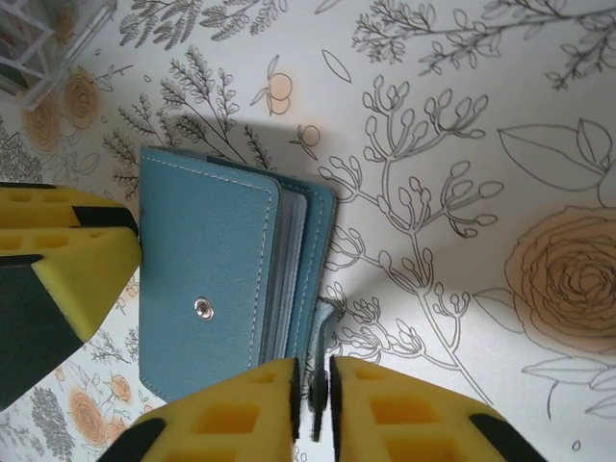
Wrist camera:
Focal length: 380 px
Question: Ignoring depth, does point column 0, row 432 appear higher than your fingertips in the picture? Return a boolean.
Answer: False.

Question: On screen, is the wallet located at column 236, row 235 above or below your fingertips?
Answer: In the photo, the wallet located at column 236, row 235 is above the fingertips.

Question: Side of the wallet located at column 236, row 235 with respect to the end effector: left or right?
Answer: From what I can see, left.

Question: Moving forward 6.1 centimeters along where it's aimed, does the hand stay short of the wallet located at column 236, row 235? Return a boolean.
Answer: false

